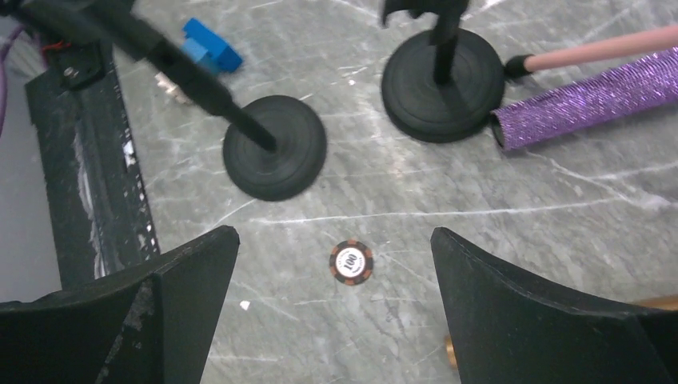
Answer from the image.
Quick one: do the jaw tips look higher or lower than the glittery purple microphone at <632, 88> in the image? lower
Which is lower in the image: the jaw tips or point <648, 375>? point <648, 375>
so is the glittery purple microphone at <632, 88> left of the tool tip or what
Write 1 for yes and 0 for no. 0
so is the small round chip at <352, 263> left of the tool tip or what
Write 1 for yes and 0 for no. 0
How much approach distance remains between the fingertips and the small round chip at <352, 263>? 7.0 centimeters
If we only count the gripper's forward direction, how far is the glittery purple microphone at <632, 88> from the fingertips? 15.1 centimeters
